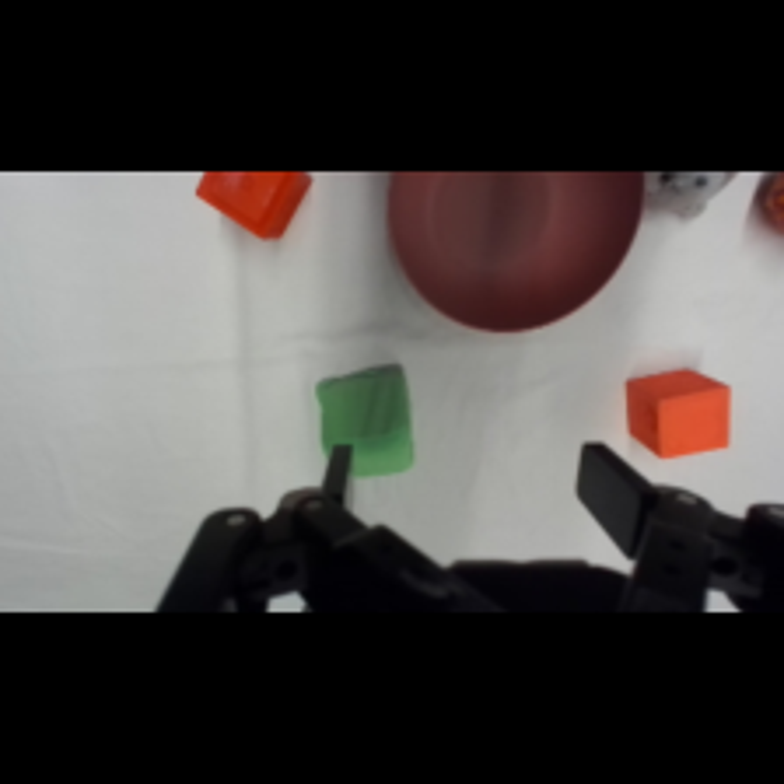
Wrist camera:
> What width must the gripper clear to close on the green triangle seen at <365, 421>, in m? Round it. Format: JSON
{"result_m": 0.07}
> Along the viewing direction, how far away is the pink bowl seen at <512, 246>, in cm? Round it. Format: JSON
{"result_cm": 35}
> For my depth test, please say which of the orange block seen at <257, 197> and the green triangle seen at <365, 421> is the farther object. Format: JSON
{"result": "green triangle"}
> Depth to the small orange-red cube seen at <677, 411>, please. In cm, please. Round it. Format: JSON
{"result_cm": 34}
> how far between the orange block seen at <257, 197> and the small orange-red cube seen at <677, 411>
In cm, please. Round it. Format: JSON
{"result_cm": 36}
